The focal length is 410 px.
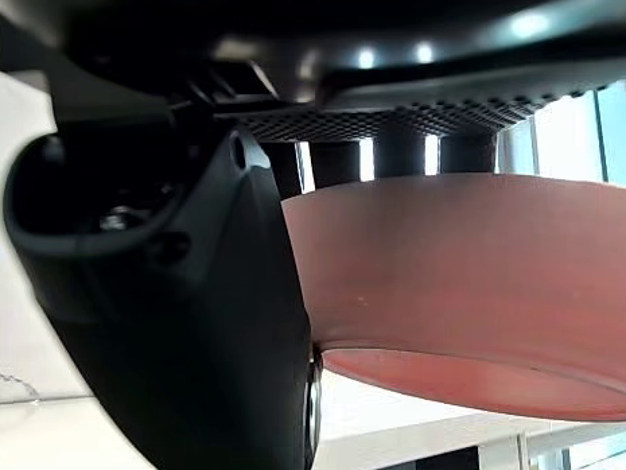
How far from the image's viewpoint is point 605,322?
0.065 metres

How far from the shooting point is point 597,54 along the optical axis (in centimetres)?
4.4

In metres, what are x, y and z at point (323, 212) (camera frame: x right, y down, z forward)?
(0.002, -0.005, 0.084)

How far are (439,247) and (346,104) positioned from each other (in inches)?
1.15

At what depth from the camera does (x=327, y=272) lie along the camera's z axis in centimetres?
8.0

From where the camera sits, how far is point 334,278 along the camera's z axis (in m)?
0.080

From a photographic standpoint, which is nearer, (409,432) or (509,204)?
(509,204)

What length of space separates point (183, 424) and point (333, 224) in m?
0.044

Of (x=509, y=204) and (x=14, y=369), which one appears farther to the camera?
(x=14, y=369)

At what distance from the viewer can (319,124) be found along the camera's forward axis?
76 mm

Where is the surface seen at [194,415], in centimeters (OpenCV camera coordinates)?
(-1.5, 2.3, 5.2)

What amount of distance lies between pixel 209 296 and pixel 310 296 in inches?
1.39

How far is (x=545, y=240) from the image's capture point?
6.5cm

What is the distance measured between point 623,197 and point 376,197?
0.140ft

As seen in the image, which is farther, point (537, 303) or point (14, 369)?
point (14, 369)

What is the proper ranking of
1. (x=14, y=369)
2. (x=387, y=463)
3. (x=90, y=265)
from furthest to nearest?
(x=14, y=369) > (x=387, y=463) > (x=90, y=265)

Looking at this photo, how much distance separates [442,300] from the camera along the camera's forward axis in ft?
0.229

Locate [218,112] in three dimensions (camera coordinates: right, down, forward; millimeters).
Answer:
(-14, -19, 66)

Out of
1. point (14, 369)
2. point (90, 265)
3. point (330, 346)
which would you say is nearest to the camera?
point (90, 265)

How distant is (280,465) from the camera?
6.8cm

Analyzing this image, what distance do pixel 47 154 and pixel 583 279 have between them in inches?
3.06

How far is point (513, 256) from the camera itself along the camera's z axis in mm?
66

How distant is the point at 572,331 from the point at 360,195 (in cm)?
4.6
